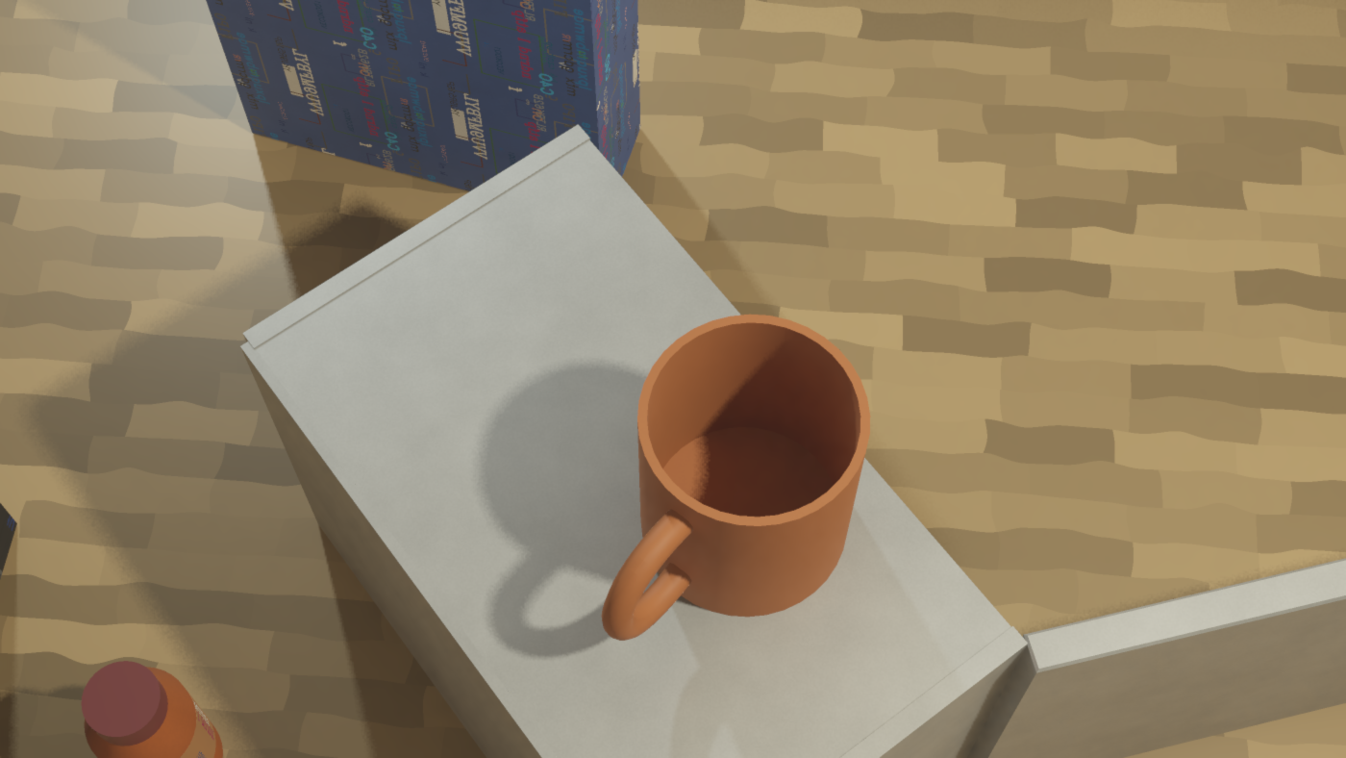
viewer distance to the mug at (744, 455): 68.6 centimetres
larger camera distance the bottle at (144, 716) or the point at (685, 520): the bottle at (144, 716)
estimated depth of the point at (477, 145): 90.1 centimetres
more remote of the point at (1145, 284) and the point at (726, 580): the point at (1145, 284)
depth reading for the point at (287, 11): 84.7 centimetres
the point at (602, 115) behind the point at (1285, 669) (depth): 11.4 centimetres
